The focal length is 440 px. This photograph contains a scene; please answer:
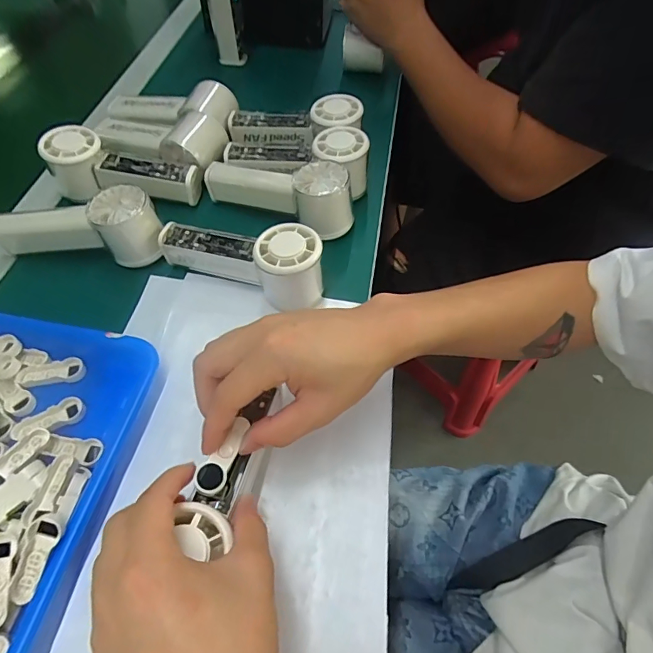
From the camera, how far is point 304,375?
25.0 centimetres

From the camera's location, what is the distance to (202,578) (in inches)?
8.08

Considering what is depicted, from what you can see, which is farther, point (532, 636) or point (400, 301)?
point (532, 636)

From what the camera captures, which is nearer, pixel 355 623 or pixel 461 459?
pixel 355 623

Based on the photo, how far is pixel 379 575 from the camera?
0.286 meters

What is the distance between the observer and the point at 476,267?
27.86 inches

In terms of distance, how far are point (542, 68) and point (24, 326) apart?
53.8 cm

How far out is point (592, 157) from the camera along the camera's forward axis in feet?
1.436

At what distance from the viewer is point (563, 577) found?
360mm

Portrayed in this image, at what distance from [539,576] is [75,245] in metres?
0.507

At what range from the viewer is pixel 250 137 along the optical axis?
512 mm

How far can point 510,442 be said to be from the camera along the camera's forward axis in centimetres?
106.7

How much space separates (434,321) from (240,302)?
186 millimetres

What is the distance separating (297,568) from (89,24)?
1511 mm

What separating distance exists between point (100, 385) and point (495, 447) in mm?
966

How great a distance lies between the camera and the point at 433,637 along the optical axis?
1.293ft

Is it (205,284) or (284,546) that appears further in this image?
(205,284)

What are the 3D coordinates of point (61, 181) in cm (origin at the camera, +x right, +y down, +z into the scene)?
(-27.7, -15.1, 46.0)

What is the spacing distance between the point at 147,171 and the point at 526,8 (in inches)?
29.50

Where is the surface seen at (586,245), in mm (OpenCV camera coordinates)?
(372, -115, 629)

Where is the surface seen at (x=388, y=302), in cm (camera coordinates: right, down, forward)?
(4.2, -1.6, 29.7)

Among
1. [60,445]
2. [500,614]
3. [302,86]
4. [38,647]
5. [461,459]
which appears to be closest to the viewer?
[38,647]

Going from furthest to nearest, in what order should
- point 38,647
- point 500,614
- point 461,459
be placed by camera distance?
point 461,459 > point 500,614 > point 38,647
